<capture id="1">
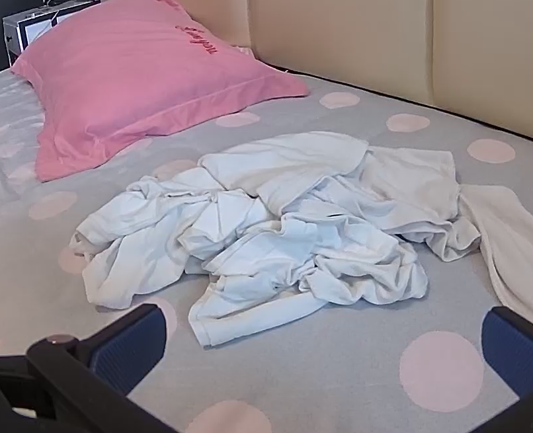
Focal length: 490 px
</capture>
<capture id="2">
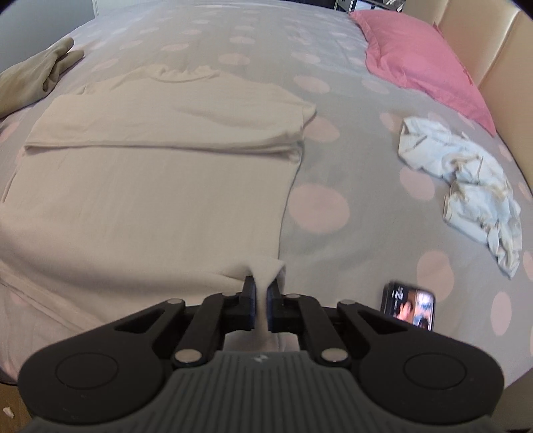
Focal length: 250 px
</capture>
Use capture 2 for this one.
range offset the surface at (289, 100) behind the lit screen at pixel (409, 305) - 0.162 m
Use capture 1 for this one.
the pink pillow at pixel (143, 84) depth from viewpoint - 0.803 m
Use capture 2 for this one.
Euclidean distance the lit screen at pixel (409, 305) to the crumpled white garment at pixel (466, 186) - 0.240 m
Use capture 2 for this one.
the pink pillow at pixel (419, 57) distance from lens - 0.507 m
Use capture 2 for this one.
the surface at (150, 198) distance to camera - 0.261 m
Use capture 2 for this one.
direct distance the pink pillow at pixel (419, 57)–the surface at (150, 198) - 0.798 m
